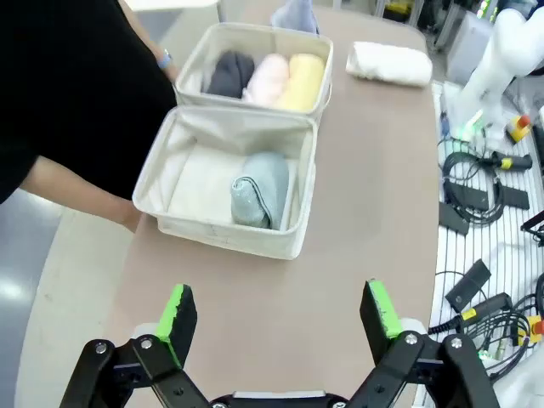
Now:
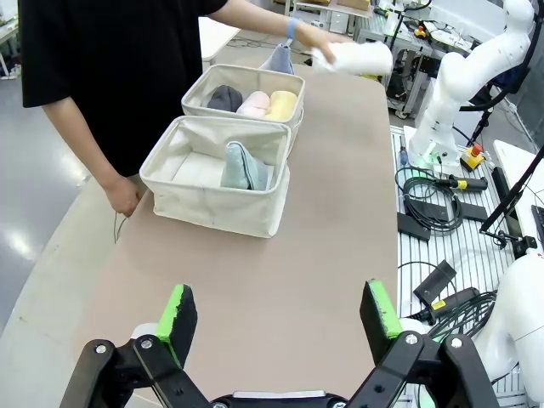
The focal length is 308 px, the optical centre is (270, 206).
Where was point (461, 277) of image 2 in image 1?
[496, 279]
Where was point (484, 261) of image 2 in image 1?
[521, 258]
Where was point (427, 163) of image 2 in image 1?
[470, 134]
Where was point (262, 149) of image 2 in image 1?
[281, 142]
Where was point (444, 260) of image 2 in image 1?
[480, 259]
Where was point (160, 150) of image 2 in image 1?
[155, 158]
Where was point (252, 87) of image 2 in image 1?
[265, 48]
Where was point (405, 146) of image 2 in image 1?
[446, 112]
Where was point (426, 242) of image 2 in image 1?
[463, 236]
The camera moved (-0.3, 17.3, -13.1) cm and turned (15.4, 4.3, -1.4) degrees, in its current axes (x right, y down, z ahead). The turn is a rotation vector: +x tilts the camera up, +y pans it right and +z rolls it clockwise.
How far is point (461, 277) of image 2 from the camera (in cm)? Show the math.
In image 1: (496, 279)
Lens distortion: too large to triangulate
Estimated depth ≈ 75.2 cm
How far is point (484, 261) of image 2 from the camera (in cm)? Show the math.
In image 1: (521, 258)
Lens distortion: too large to triangulate
Estimated depth ≈ 78.4 cm
